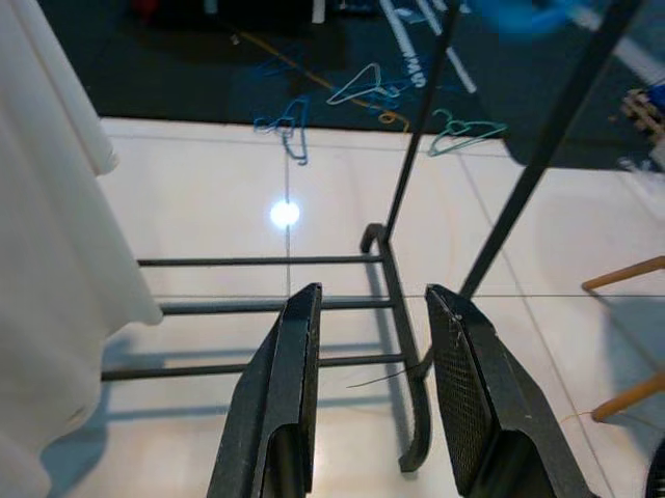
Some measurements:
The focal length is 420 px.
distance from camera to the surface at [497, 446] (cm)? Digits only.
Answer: 7
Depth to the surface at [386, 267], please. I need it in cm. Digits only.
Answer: 79
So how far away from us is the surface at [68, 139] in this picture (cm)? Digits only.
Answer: 41
